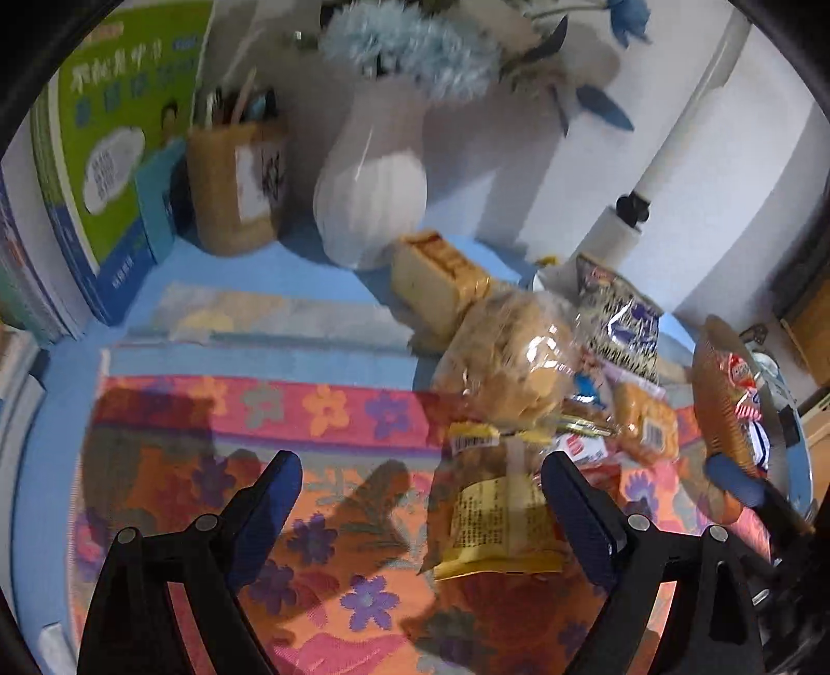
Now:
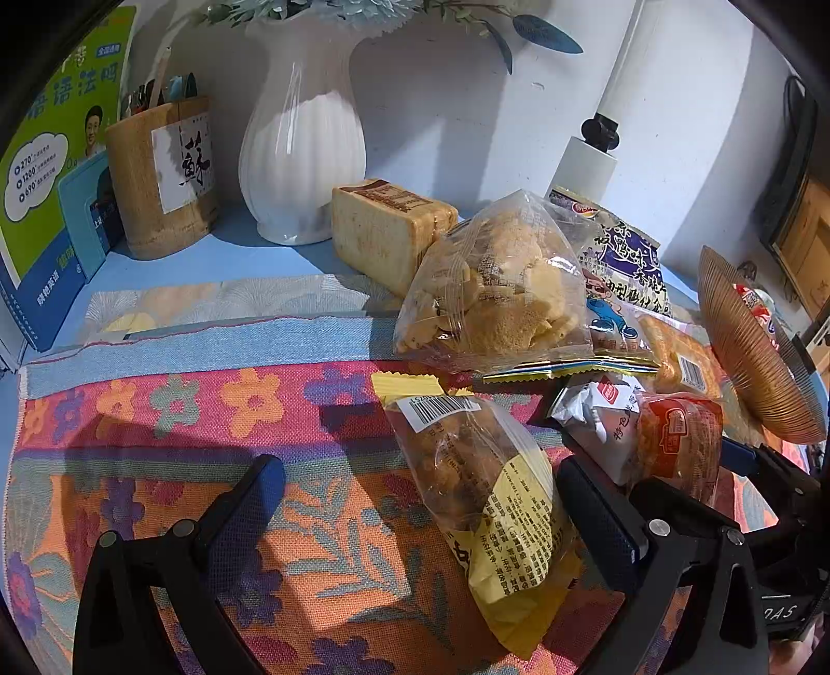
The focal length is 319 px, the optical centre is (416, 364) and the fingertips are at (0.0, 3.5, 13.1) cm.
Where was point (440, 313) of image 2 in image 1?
[467, 378]
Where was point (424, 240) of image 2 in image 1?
[465, 301]
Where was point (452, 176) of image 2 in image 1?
[496, 221]
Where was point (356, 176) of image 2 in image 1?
[416, 223]
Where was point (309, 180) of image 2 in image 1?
[376, 223]
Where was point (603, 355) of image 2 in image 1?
[576, 419]
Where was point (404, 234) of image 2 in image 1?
[450, 295]
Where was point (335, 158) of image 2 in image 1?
[401, 208]
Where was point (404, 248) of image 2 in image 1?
[449, 304]
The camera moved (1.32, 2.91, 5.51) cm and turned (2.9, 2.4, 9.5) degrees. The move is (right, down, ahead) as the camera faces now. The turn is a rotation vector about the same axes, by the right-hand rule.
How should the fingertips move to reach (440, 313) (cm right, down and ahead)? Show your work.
Same point in image 1: (467, 378)
Lens distortion: small
Without the rotation = (467, 378) rotated by (-2.9, -2.4, -9.5) degrees = (456, 387)
Shift in y = 387 - 313 = 74 px
Pixels from centre = 387 - 364 = 23 px
Depth = (focal length · move down - pixels from centre · move ahead) / shift = (319 · 2.91 - 23 · 5.51) / 74 = (928.29 - 126.73) / 74 = 801.56 / 74 = 10.8 cm
Right of the camera = (x - centre x) · depth / focal length = (440 - 416) · 10.8 / 319 = 0.8 cm
Down from the camera = (y - centre y) · depth / focal length = (313 - 364) · 10.8 / 319 = -1.7 cm
From the fingertips = (right, down, depth) - fingertips = (0.8, -1.7, 10.8) - (0.0, 3.5, 13.1) = (0.8, -5.2, -2.3) cm
If I closed now, would that point be between the fingertips? no
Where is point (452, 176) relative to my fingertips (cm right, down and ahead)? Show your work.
Same point in image 1: (496, 221)
Lens distortion: too large to triangulate
Estimated depth ≈ 26.5 cm
Right of the camera ≈ 3.4 cm
Down from the camera ≈ -17.8 cm
From the fingertips = (right, down, depth) - fingertips = (3.4, -17.8, 26.5) - (0.0, 3.5, 13.1) = (3.4, -21.3, 13.4) cm
If I closed now, would that point be between the fingertips? no
